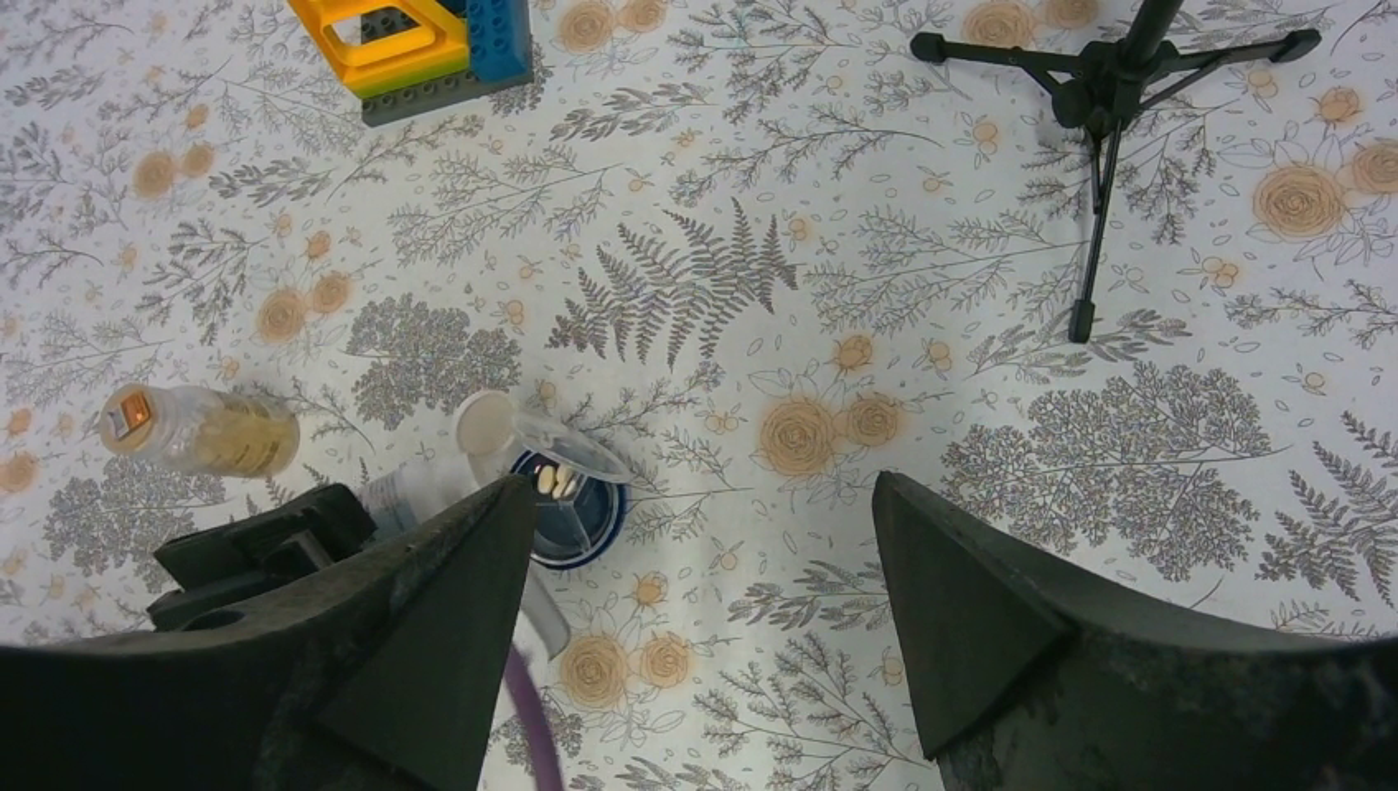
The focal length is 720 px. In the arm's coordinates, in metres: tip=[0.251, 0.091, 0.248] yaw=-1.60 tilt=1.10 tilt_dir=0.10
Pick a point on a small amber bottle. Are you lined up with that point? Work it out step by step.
Small amber bottle: pixel (211, 432)
Spot straight below the gripper: (816, 530)
Error right in the picture ≈ -0.338 m
Error up in the picture ≈ 0.055 m
Picture right, in the arm's axes = (cos(yaw), sin(yaw)) = (cos(-1.60), sin(-1.60)) = (-0.029, -1.000)
Picture up, in the arm's axes = (-sin(yaw), cos(yaw)) = (1.000, -0.029)
Move = error right · picture right + error up · picture up = -0.338 · (-0.029, -1.000) + 0.055 · (1.000, -0.029) = (0.065, 0.336) m
New position = tip + move = (0.251, 0.091) + (0.065, 0.336) = (0.316, 0.427) m
Length of the move = √(0.065² + 0.336²) = 0.342 m
Lined up (within 0.02 m)? 0.342 ≥ 0.02, so no
